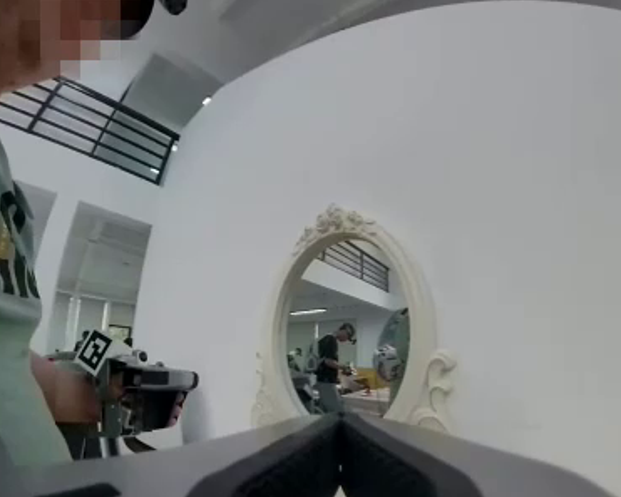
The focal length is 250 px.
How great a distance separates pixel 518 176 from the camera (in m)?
0.48

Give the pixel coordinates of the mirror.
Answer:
[345,340]

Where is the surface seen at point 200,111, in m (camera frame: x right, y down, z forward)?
(-1.321, -1.649, 2.827)

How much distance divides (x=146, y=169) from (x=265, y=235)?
267.8cm

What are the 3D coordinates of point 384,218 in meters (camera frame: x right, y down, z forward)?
(0.198, -0.085, 0.670)

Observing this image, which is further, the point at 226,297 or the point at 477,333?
the point at 226,297

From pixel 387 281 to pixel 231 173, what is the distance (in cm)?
117.3

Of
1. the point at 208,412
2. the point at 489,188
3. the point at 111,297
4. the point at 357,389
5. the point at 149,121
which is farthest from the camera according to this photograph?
the point at 111,297

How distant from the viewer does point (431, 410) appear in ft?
1.39

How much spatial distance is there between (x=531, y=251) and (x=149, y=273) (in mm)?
2540

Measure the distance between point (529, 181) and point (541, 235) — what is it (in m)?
0.14

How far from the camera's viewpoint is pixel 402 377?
0.51 metres

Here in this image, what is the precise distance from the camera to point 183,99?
393.8 cm

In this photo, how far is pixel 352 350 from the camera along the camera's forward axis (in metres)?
0.64

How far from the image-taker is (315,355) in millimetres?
717

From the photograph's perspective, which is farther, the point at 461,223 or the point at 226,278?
the point at 226,278

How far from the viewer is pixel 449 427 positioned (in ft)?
1.27

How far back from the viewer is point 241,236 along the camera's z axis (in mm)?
1128
